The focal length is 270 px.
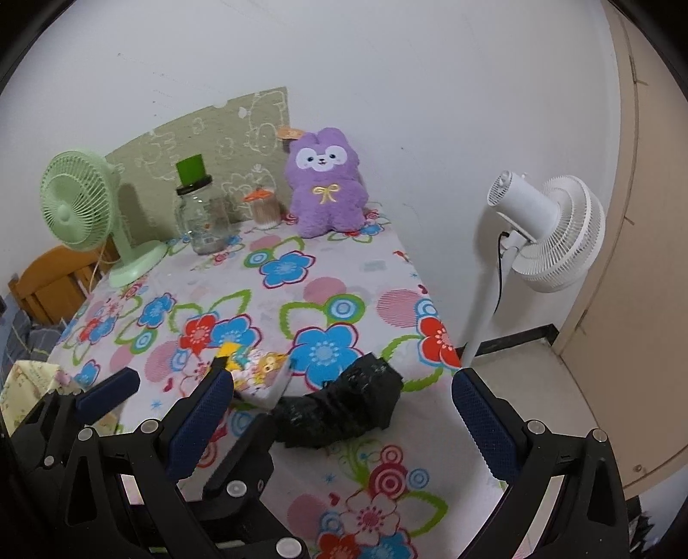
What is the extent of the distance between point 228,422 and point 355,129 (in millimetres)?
543

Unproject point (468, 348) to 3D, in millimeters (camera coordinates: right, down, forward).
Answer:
(385, 162, 733)

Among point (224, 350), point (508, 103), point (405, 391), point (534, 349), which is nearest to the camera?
point (405, 391)

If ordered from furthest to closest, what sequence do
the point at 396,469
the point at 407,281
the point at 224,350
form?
the point at 407,281, the point at 224,350, the point at 396,469

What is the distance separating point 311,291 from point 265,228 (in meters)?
0.248

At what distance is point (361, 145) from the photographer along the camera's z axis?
1.614 ft

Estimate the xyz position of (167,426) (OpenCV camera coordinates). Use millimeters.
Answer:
(-58, 44, 66)

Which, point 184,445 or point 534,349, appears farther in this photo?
point 534,349

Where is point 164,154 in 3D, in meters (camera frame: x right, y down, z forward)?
(-0.400, -0.318, 0.438)

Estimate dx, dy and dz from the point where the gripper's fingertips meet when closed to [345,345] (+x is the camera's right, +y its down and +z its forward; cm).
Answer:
(0.2, 1.4, 13.1)

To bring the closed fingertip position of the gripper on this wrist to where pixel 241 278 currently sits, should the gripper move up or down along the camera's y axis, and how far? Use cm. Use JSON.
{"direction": "up", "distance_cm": 6.1}

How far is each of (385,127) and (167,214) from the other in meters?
0.547

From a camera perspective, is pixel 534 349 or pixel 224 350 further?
pixel 534 349

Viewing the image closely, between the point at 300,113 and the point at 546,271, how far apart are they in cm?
58.5

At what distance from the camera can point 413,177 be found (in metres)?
0.544

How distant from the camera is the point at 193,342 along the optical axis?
28.2 cm

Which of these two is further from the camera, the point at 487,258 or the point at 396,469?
the point at 487,258

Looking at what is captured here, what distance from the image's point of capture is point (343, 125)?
462 mm

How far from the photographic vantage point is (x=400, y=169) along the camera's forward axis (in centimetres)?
53.1

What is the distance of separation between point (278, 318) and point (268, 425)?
20.2cm

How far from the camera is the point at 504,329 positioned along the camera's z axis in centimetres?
95.0

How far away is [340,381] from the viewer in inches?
7.60

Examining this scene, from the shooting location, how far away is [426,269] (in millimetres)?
705

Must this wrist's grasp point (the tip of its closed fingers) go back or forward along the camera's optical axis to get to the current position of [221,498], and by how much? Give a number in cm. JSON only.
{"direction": "back", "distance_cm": 7.1}

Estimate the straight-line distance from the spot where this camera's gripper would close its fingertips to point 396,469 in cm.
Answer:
10.3

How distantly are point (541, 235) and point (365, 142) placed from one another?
1.391ft

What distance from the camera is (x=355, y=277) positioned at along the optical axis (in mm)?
346
